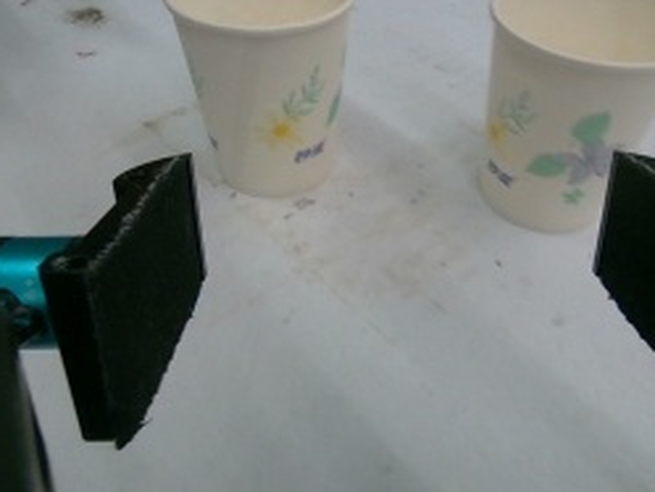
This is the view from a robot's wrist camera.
### Estimate the distance from the camera to the spot at <203, 132>.
[A] 0.837 meters [B] 0.279 meters [C] 0.162 meters [D] 0.483 meters
[B]

### Is the spot at <182, 119> more remote from the camera than the spot at <606, 367>?
[A] Yes [B] No
[A]

### Which sits in front relative to the camera, the spot at <96, 324> or the spot at <288, 35>?
[A] the spot at <288, 35> [B] the spot at <96, 324>
[B]

